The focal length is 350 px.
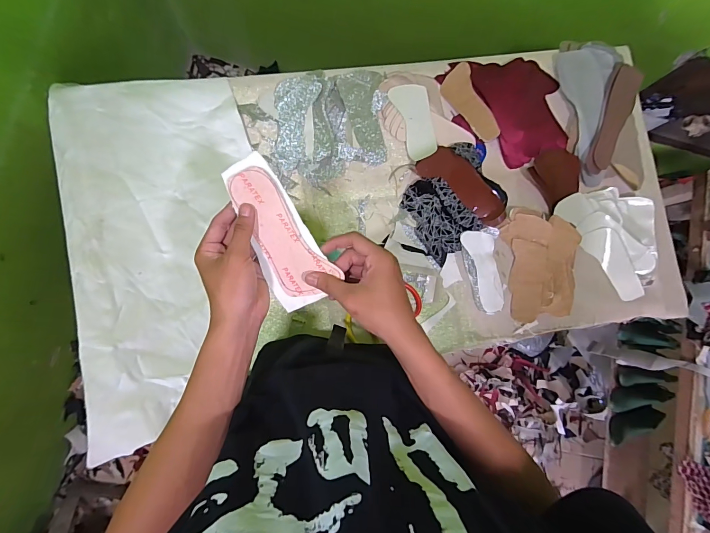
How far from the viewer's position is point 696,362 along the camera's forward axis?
89.5 centimetres

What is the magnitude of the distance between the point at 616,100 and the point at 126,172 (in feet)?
3.244

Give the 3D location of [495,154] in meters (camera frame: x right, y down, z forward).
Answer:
(0.297, -0.236, 0.749)

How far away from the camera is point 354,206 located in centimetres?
70.5

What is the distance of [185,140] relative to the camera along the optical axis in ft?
2.189

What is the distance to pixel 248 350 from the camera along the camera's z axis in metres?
0.381

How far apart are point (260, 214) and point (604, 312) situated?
74.4 centimetres

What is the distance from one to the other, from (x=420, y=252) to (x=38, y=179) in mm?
909

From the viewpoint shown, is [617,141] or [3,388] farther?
[3,388]

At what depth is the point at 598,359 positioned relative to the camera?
4.842ft

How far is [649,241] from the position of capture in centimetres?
72.5

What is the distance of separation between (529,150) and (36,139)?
3.622 feet

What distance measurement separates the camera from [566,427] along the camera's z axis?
1.465 meters

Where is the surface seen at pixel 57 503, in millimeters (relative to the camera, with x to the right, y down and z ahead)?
(-1008, 801, 1199)

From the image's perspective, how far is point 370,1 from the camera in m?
1.095

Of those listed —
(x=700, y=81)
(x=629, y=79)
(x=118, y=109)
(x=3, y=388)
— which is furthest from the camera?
(x=700, y=81)

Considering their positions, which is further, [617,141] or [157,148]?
[617,141]

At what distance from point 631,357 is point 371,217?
1009 mm

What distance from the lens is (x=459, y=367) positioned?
1.470m

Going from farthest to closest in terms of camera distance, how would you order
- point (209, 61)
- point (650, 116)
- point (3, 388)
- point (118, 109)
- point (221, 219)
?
point (209, 61) > point (650, 116) > point (3, 388) > point (118, 109) > point (221, 219)

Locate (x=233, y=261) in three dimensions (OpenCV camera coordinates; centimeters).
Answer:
(-12.5, -0.6, 36.5)

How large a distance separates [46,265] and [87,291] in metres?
0.464

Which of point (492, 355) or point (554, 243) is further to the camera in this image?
point (492, 355)
